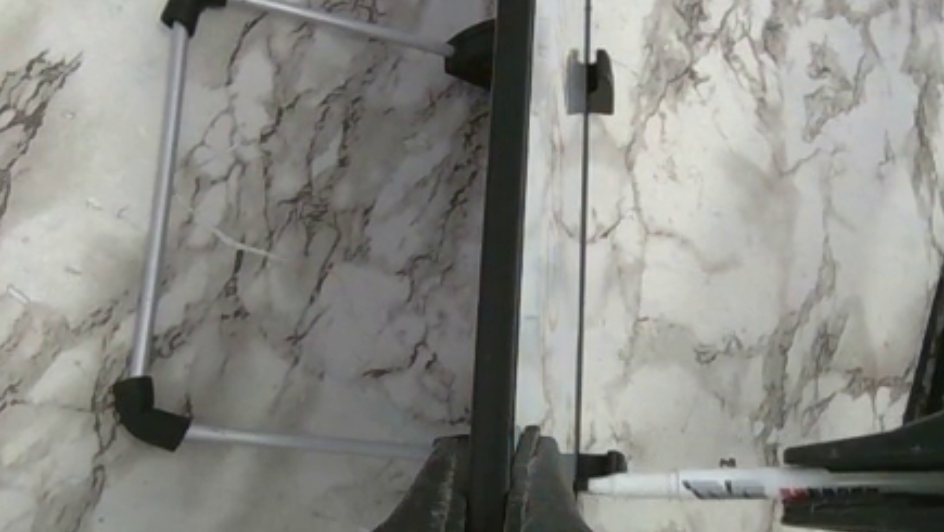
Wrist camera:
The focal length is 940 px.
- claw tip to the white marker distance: 17 centimeters.
